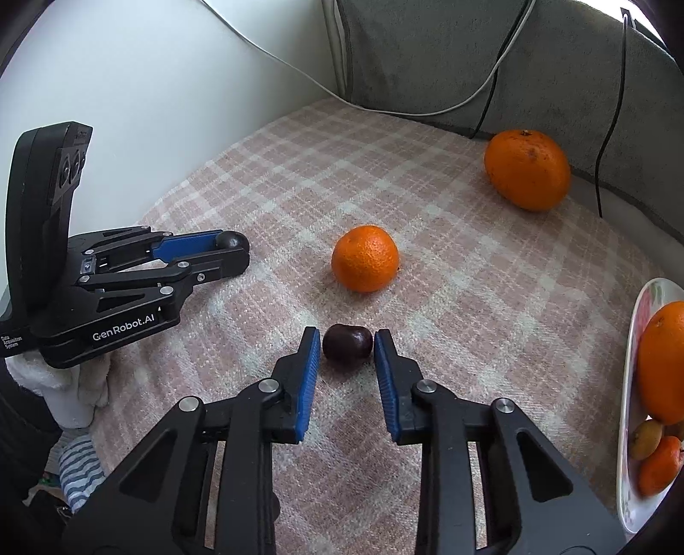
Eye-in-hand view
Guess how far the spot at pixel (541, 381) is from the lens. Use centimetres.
10.1 centimetres
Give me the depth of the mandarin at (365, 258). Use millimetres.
133 millimetres
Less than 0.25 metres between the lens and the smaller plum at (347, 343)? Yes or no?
yes
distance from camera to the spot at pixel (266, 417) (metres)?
0.067 metres
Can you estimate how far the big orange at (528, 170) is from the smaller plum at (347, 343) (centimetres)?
16.1 centimetres
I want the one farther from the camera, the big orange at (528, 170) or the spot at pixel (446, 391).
the big orange at (528, 170)
